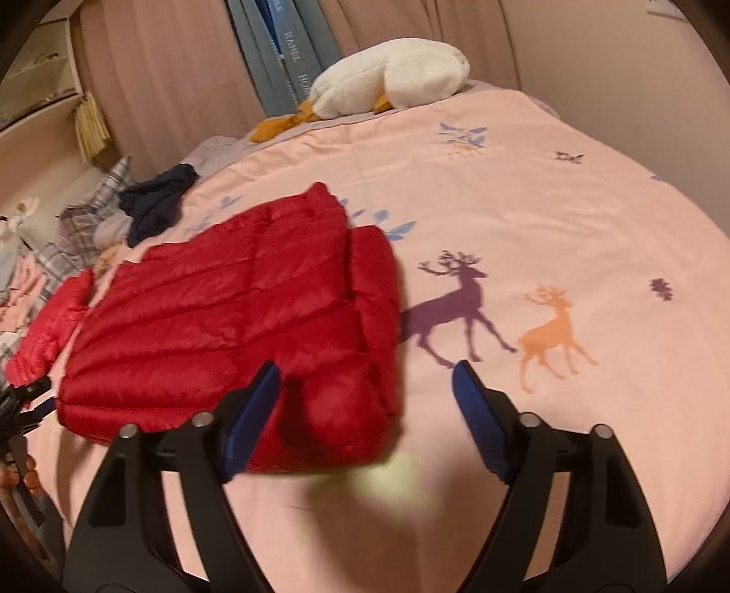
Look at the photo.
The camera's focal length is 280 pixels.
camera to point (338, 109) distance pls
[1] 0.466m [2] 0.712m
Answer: 2
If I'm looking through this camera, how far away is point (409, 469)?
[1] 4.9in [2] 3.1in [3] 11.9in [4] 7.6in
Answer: 1
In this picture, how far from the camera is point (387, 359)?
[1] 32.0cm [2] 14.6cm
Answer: 2
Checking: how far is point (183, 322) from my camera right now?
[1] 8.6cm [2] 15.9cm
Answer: 2
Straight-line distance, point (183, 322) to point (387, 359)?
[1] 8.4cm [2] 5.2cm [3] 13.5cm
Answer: 3
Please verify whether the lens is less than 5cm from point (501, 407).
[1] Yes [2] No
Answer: 2
